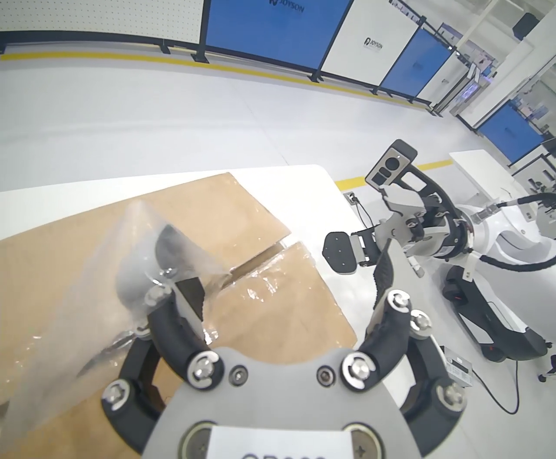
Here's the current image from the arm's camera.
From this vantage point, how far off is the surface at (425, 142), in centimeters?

Around 301.1 cm

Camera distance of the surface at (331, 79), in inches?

Around 109.9 in

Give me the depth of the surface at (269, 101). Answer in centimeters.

Around 192.0 cm

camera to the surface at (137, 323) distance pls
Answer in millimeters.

Around 75 mm

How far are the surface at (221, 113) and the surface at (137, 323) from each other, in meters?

Around 1.814 m

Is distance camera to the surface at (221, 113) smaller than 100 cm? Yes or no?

No

